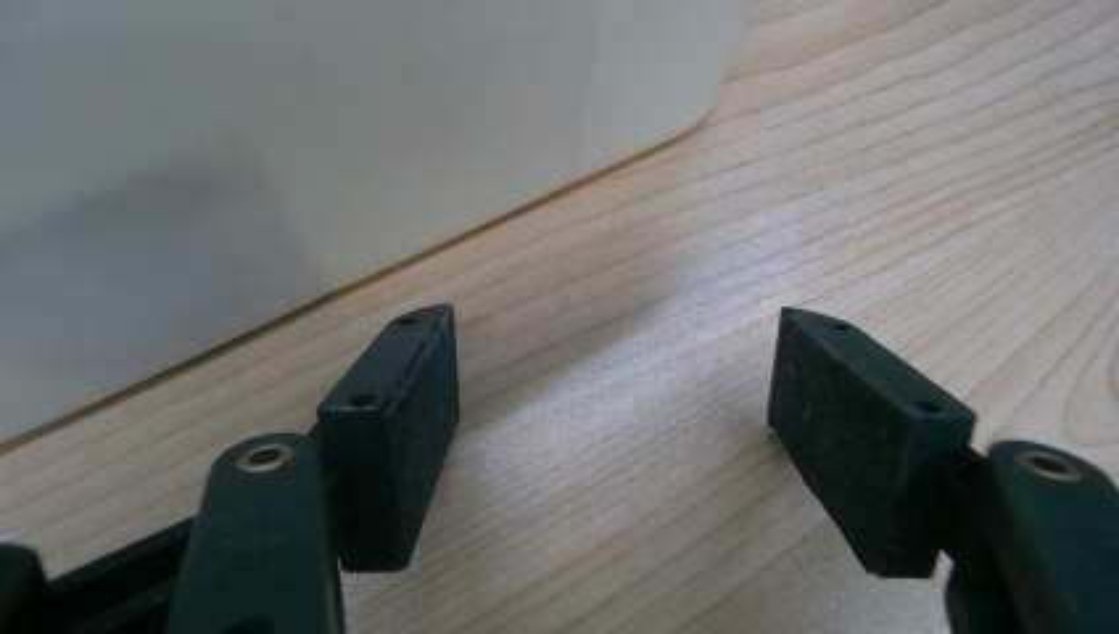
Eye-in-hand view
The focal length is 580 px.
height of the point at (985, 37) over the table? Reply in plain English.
Its height is 0.0 centimeters.
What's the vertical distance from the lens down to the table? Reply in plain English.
The camera is at 10.3 centimeters.
